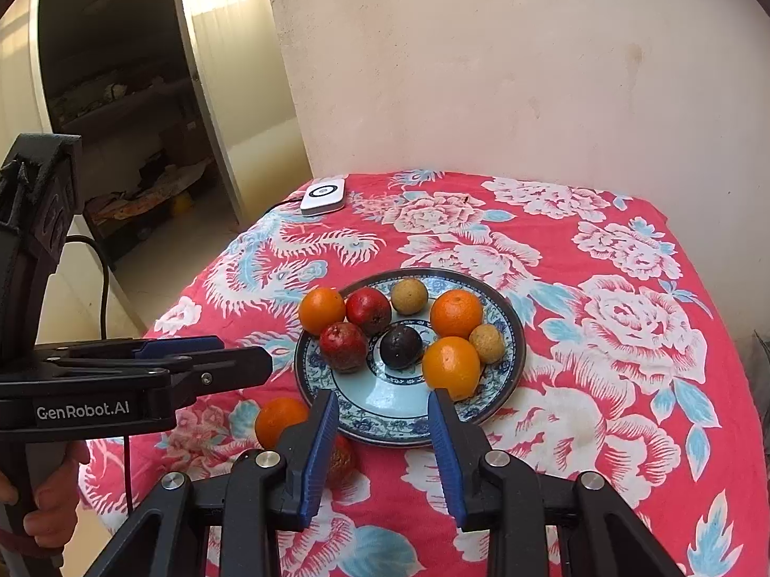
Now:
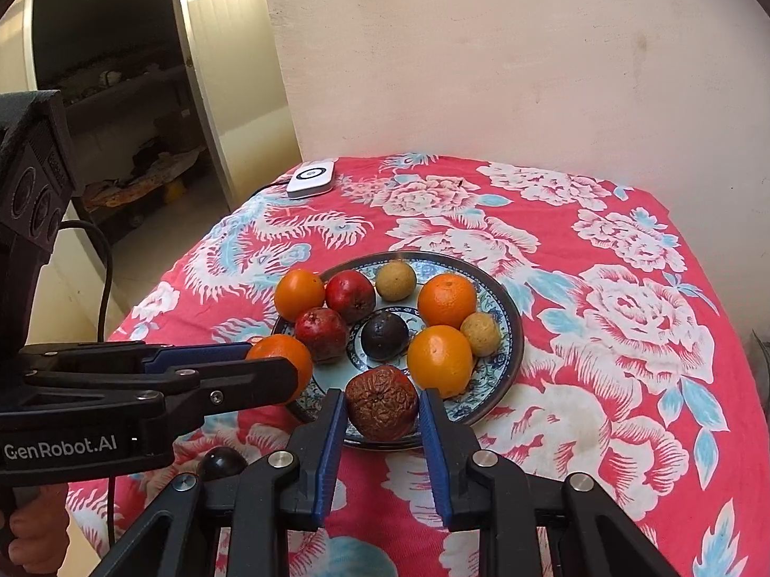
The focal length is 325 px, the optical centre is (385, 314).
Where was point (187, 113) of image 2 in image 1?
[192, 126]
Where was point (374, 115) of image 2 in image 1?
[382, 133]
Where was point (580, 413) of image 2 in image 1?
[578, 413]
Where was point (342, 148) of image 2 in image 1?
[351, 164]
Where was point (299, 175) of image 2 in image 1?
[311, 193]
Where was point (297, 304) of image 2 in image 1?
[321, 319]
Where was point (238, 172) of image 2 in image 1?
[246, 186]
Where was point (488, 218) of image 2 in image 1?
[493, 233]
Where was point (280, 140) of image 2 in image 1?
[288, 153]
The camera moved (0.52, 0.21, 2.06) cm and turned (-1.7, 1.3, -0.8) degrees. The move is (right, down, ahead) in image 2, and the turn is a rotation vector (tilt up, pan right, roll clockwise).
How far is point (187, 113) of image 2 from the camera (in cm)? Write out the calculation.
In image 1: (192, 126)
Lens distortion: too large to triangulate
Estimated depth ≈ 212.4 cm
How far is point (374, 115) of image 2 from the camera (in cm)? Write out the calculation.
In image 1: (382, 133)
Lens distortion: too large to triangulate
Estimated depth ≈ 40.9 cm
